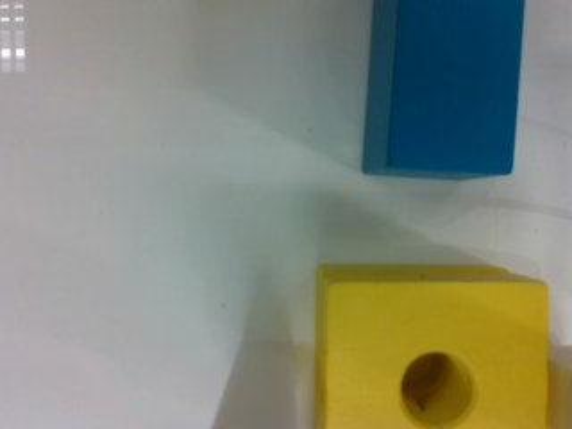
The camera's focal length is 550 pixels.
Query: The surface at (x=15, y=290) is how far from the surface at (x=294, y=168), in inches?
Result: 3.3 inches
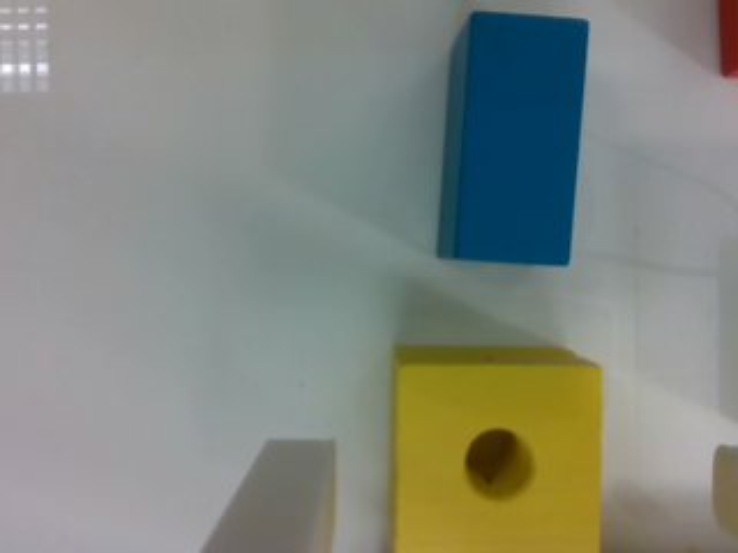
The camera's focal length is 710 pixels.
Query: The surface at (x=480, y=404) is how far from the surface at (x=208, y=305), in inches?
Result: 3.2 inches
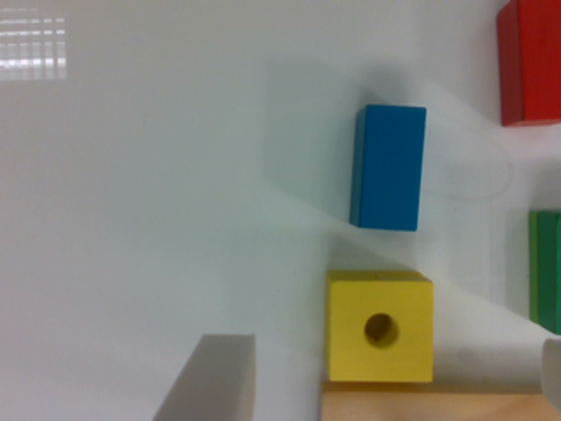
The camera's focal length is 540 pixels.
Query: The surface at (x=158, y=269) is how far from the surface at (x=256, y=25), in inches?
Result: 5.5 inches
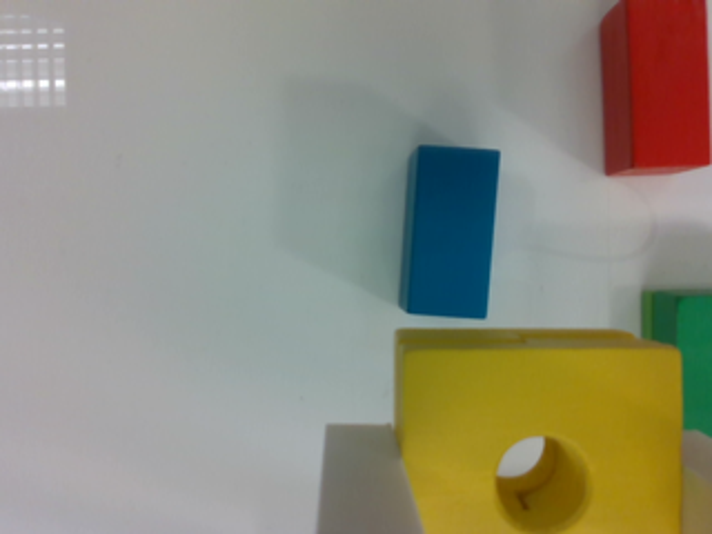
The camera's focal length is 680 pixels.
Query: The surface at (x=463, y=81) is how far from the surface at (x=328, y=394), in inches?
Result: 5.3 inches
